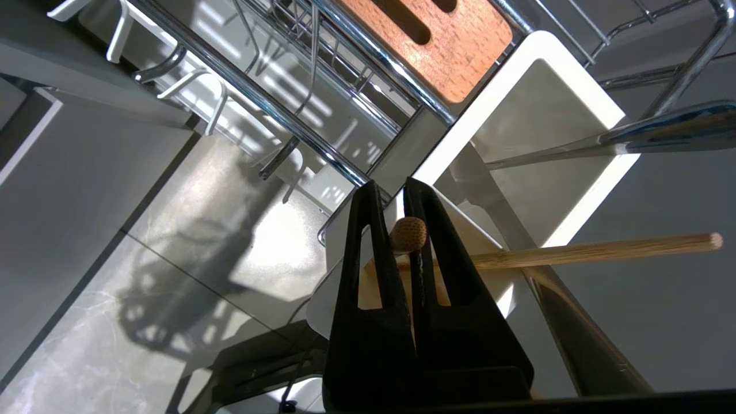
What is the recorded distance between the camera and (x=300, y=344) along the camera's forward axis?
78.8cm

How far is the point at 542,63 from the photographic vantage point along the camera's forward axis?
15.9 centimetres

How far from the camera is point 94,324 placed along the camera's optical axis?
71.8 centimetres

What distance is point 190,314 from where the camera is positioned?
2.451 ft

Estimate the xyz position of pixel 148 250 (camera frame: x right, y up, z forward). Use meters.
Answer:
(-0.419, -0.083, 0.713)

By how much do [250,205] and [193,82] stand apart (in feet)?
0.889

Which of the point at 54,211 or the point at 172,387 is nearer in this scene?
the point at 54,211

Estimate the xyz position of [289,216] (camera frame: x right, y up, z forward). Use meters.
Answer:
(-0.153, -0.019, 0.731)

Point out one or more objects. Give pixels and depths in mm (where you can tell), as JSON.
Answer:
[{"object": "utensil holder", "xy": [552, 98]}, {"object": "fork", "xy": [662, 130]}, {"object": "wooden bar", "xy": [442, 40]}, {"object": "chrome wire rack", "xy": [302, 131]}, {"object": "floor tiles", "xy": [172, 277], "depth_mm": 729}]

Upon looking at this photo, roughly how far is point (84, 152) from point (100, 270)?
45.6 cm

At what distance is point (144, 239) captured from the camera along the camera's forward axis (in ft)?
2.330

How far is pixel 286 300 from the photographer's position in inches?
30.22

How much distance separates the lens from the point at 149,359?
74.8 cm

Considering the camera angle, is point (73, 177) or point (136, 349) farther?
point (136, 349)

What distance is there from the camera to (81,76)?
0.325 metres

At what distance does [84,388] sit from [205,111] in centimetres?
63.9

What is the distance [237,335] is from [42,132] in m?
0.580
